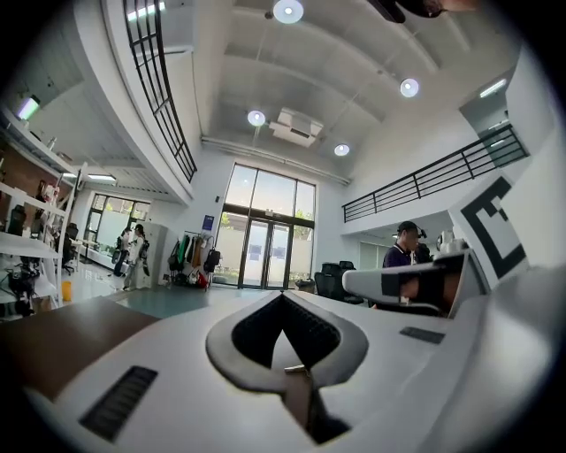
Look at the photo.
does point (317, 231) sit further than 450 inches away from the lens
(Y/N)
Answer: N.
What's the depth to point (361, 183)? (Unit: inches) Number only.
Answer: 181.4
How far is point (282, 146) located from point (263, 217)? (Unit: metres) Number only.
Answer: 2.885
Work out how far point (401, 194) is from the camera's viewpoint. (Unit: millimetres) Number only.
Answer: 3037
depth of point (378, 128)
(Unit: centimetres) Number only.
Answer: 360.9
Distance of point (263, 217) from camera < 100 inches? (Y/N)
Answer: N.
